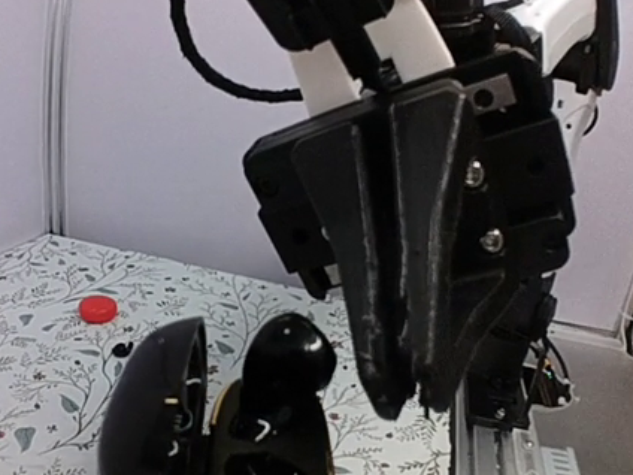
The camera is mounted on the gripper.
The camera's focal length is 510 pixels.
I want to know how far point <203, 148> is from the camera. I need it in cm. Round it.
around 79 cm
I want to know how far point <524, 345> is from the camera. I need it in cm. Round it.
around 51 cm
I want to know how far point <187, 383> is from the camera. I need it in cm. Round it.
around 9 cm
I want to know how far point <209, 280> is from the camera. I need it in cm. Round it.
around 74 cm
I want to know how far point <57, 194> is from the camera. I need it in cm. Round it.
around 87 cm
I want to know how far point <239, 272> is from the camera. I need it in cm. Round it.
around 84 cm
